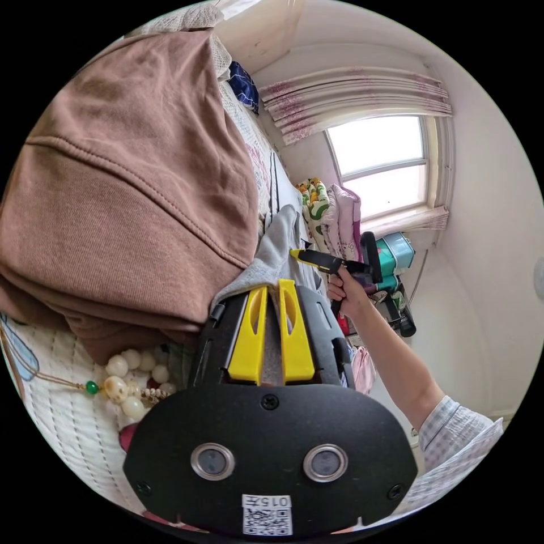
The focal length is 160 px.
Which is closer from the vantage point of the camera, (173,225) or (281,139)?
(173,225)

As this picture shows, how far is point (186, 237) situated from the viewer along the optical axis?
0.110 m

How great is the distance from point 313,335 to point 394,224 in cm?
295.4

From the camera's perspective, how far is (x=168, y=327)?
3.25 inches

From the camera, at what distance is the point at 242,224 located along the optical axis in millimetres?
192

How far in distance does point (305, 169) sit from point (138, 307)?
2155 mm

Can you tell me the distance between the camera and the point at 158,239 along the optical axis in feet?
0.267

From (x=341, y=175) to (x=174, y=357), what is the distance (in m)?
2.621

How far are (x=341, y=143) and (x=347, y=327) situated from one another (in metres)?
2.715

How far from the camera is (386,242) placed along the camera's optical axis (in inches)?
85.18

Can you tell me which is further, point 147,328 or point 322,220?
point 322,220

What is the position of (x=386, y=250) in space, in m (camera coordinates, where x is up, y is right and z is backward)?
(0.440, 1.781, -2.132)

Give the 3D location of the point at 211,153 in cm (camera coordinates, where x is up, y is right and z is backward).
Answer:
(15.7, -7.8, -15.6)

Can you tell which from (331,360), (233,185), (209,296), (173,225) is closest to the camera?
(331,360)

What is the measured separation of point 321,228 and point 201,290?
1.503 m

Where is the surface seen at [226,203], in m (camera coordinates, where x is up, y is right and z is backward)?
(0.091, -0.056, -0.176)

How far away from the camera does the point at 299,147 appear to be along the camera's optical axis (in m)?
1.465

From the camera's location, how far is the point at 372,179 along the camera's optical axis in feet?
6.333

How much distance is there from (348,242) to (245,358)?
5.815 ft

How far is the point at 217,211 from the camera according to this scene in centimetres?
16.7

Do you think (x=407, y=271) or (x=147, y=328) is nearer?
(x=147, y=328)

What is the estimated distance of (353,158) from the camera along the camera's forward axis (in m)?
1.704

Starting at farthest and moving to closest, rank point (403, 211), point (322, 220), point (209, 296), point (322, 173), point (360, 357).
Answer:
point (403, 211), point (322, 173), point (322, 220), point (360, 357), point (209, 296)
